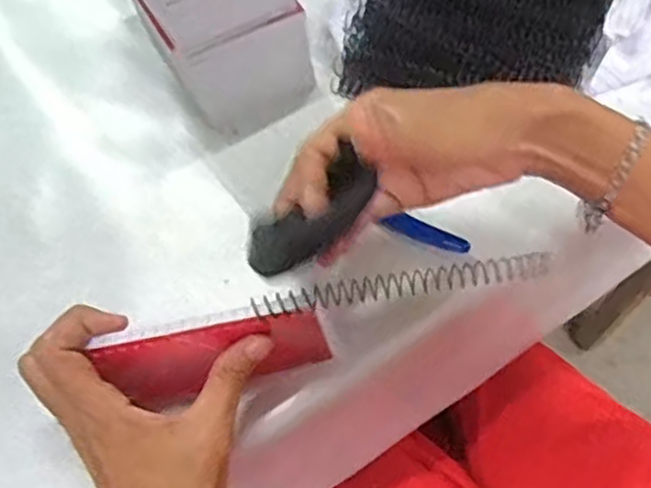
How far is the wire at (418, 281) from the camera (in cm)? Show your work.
Opposite edges: (250, 309), (548, 262)
Real span ~ 15.0 cm
Span in pixels = sqrt((548 - 250)**2 + (309 - 262)**2) = 302 px
Focal length ~ 720 px
Distance = focal length * real span / span in pixels = 720 * 15.0 / 302 = 35.8 cm
